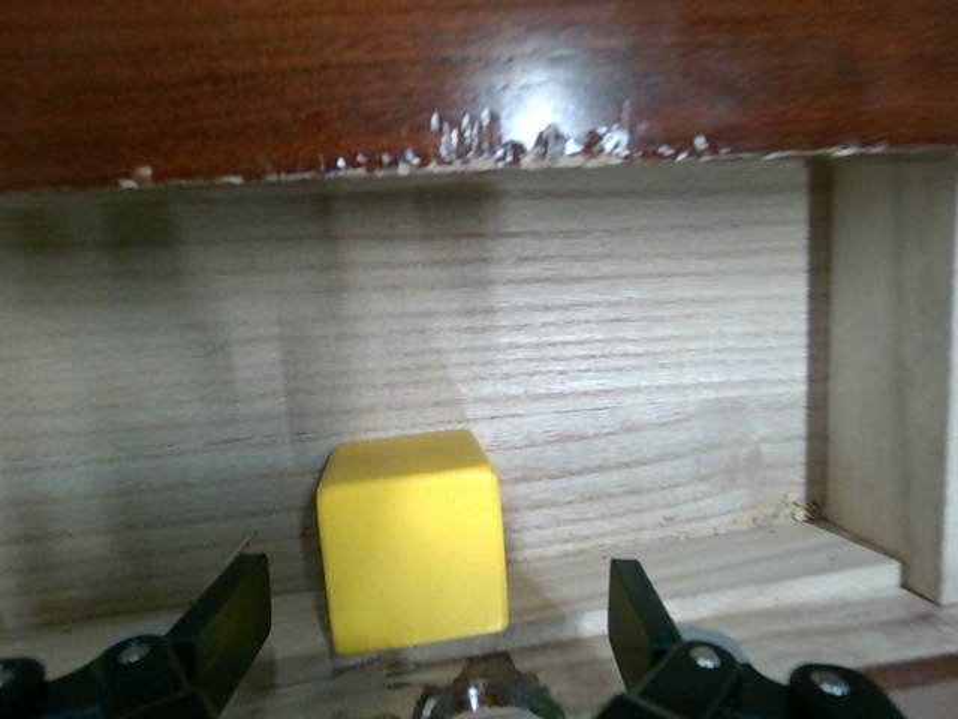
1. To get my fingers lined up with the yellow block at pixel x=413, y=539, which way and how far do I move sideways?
0.8cm to the left or so.
